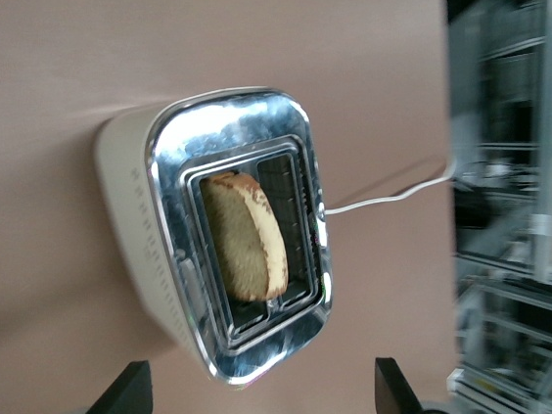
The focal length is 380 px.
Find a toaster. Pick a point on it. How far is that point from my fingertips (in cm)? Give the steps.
Where the fingertips would meet: pixel (264, 365), depth ≈ 16.4 cm
Toaster: pixel (169, 256), depth ≈ 27.5 cm
Forward = object depth - fingertip depth = 27.5 - 16.4 = 11.1 cm
Right of the fingertips ≈ -7.6 cm
Down from the fingertips ≈ -3.8 cm
Straight-line distance = sqrt(forward^2 + right^2 + down^2) = sqrt(11.1^2 + (-7.6)^2 + (-3.8)^2) = 14.0 cm
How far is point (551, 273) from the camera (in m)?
1.407
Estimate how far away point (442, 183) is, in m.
0.802
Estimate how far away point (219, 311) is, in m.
0.305
